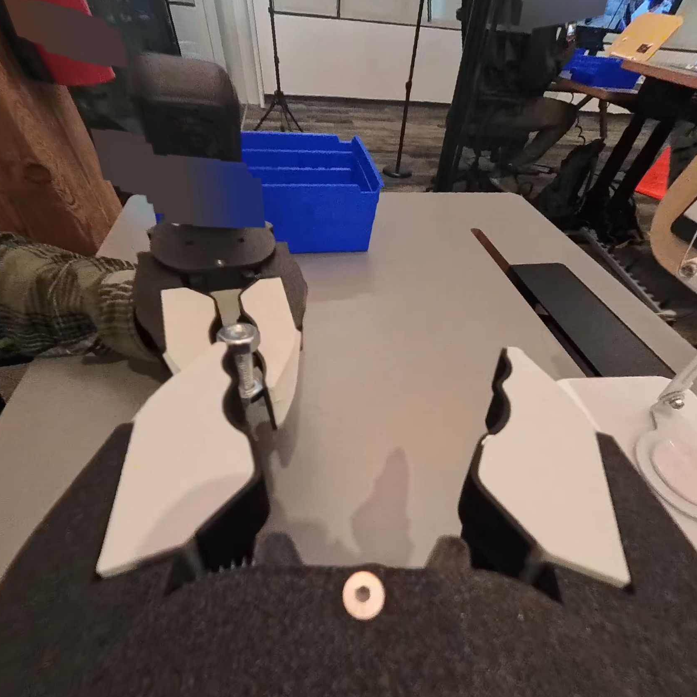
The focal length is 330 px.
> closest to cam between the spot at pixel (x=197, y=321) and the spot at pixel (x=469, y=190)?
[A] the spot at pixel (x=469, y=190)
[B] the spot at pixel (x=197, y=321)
[B] the spot at pixel (x=197, y=321)
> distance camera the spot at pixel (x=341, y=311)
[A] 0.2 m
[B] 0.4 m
[B] 0.4 m
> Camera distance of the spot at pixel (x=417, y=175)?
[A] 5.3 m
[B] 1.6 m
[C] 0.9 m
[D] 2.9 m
[D] 2.9 m
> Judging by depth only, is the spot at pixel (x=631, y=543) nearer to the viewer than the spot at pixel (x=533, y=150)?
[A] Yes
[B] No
[A] Yes
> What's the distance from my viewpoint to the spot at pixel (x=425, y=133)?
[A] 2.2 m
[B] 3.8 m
[B] 3.8 m
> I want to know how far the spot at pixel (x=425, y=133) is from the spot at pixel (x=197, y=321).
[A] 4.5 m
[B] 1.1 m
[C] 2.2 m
[A] 4.5 m
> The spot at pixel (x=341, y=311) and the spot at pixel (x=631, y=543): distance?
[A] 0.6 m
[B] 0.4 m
[B] 0.4 m
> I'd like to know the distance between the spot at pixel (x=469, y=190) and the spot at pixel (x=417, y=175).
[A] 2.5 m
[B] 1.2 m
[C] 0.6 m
[C] 0.6 m
